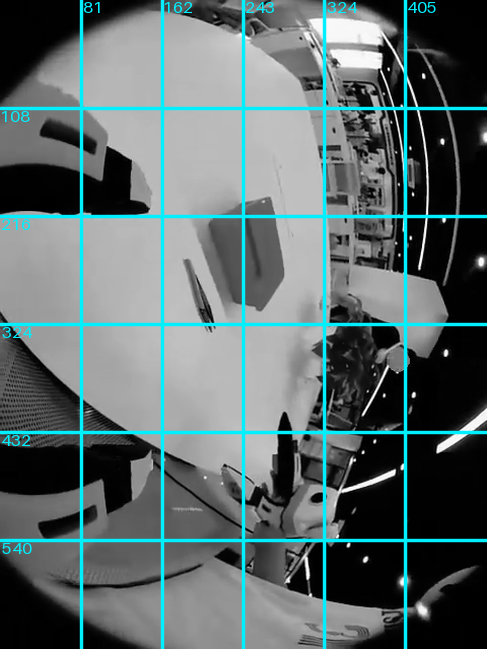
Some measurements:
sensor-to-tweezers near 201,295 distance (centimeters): 30
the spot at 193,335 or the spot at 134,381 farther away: spot at 193,335
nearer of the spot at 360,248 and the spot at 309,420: spot at 309,420
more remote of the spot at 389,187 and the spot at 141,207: spot at 389,187
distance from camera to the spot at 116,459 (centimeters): 7
